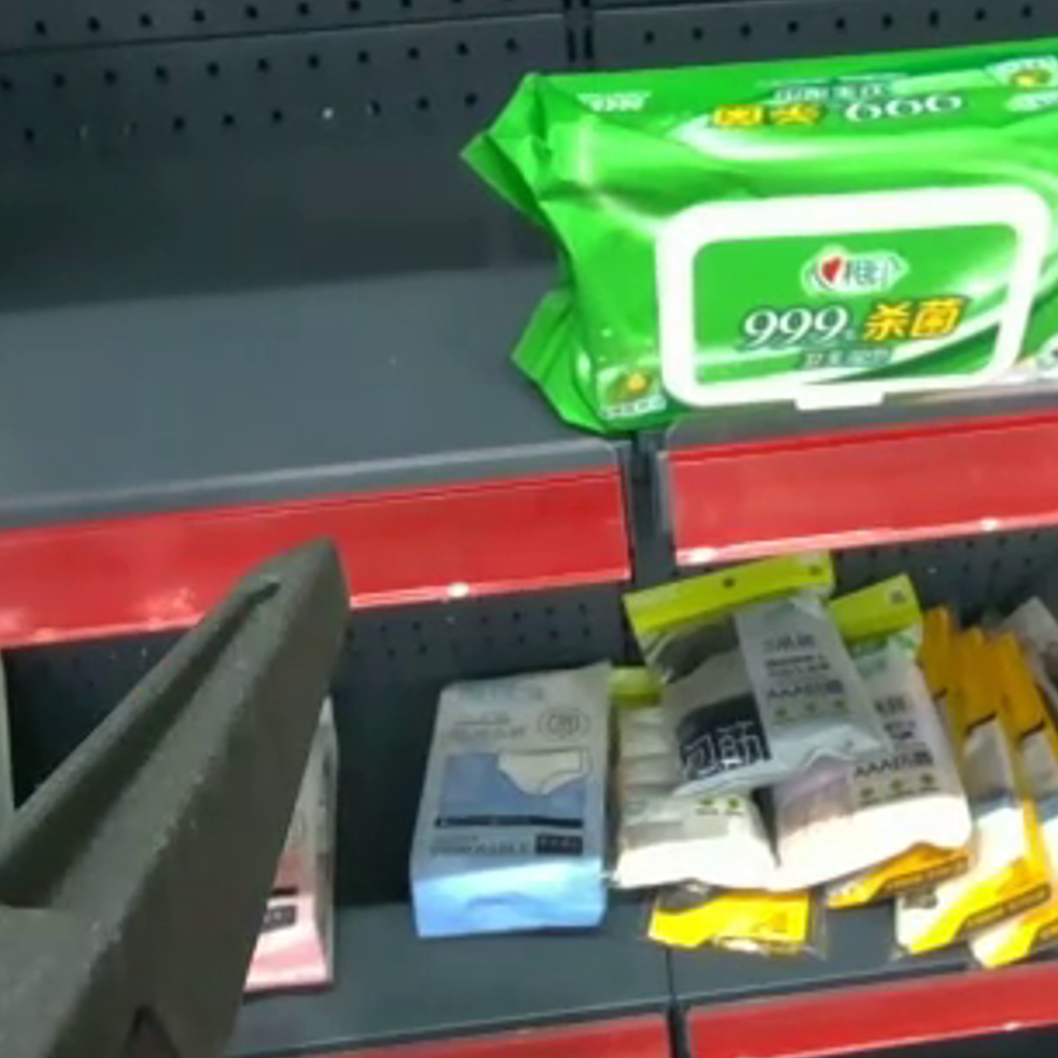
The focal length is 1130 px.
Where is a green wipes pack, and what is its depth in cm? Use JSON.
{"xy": [848, 223], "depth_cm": 34.0}
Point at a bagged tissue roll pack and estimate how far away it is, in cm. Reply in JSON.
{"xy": [508, 830], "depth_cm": 75.9}
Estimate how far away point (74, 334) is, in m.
0.46
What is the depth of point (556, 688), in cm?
82.3
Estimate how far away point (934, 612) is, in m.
0.92
